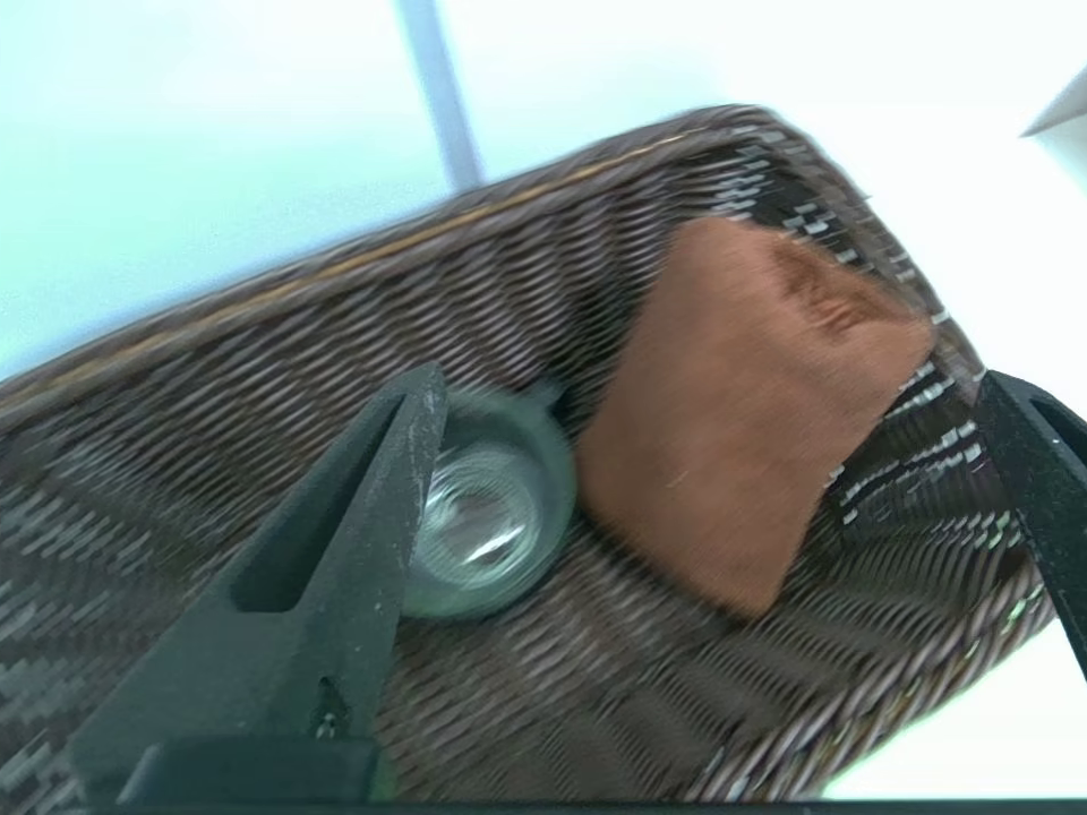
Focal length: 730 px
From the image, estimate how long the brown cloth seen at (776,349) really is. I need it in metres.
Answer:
0.133 m
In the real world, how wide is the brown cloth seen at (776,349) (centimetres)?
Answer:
8.5 cm
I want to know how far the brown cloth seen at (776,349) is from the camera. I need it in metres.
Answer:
0.232 m
